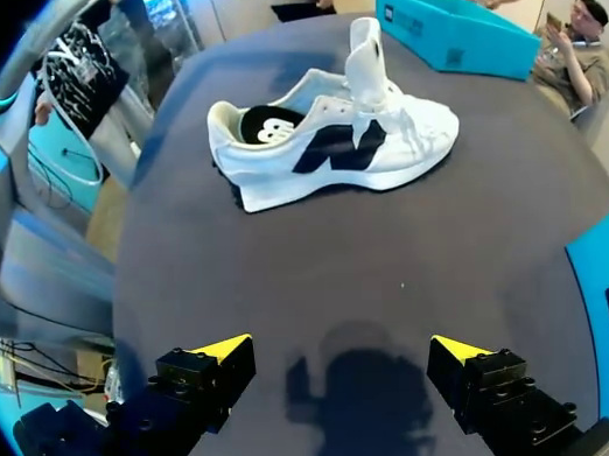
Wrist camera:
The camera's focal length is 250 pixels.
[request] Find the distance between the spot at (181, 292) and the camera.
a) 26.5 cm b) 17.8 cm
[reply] a)
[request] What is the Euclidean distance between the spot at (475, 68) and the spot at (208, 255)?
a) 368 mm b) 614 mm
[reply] b)
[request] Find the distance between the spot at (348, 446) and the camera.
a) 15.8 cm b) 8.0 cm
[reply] a)
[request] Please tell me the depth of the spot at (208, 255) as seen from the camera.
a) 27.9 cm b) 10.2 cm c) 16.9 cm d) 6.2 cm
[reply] a)
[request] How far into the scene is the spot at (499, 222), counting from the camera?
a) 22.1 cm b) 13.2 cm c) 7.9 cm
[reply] a)
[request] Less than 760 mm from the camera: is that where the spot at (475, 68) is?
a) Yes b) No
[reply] a)
